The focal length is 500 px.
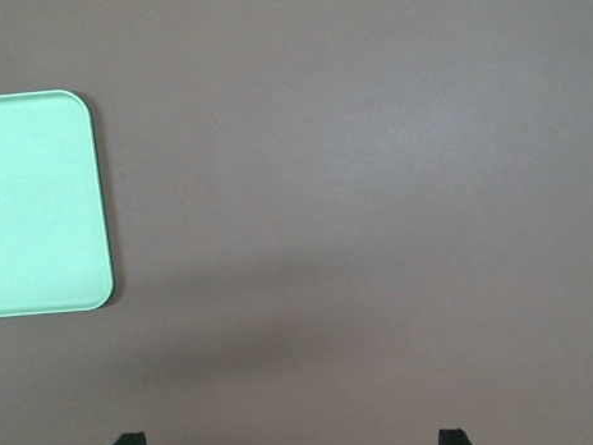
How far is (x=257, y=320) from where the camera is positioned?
24.26 inches

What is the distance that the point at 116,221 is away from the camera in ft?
2.043

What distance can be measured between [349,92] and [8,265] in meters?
0.472

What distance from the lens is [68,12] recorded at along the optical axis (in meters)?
0.612

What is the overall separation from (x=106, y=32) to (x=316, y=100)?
0.259 metres

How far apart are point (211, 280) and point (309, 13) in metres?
0.338

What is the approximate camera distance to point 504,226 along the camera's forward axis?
58.6 centimetres

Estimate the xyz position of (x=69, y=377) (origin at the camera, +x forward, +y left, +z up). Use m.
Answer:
(0.640, 0.292, -0.201)

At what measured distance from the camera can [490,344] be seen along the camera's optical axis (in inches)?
23.42

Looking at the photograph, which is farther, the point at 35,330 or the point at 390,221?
the point at 35,330

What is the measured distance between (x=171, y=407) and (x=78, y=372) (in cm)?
12.8

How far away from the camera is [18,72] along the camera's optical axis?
0.621m

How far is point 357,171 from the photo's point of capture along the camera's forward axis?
596 millimetres

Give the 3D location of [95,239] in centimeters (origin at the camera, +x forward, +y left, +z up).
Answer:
(62.3, 24.7, -2.2)

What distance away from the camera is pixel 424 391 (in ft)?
1.984

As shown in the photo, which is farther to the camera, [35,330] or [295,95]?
[35,330]

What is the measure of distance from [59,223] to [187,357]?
0.749 feet

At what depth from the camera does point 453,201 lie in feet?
1.932

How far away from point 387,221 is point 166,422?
1.258 ft

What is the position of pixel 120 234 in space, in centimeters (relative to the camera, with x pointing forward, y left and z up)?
(62.3, 21.6, -1.6)
